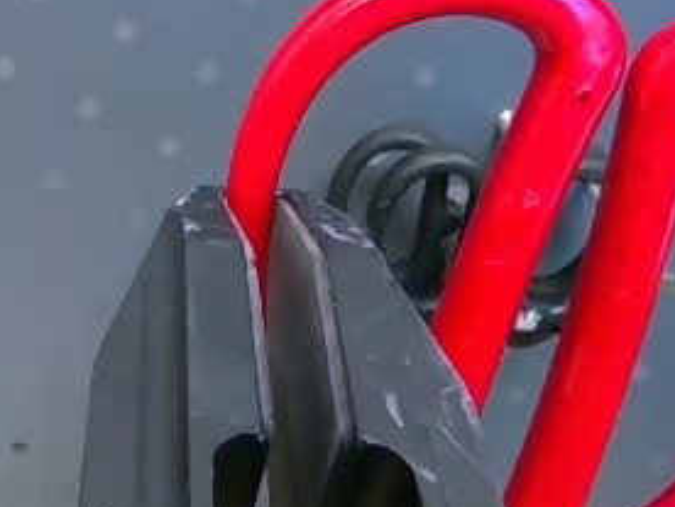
From where the picture was taken, the spot at pixel 69,243 is about 26.9 centimetres away.
The scene depth at the spot at pixel 1,273 is 27.4 centimetres.
The camera sees the spot at pixel 37,407 at a depth of 30.0 centimetres.
The spot at pixel 216,427 lies at roughly 8.0 centimetres from the camera.
The 3D distance between the spot at pixel 37,407 and the spot at pixel 1,273 comes to 5.1 centimetres.
Relative to the camera, the spot at pixel 182,150 sits at a depth of 25.4 centimetres.
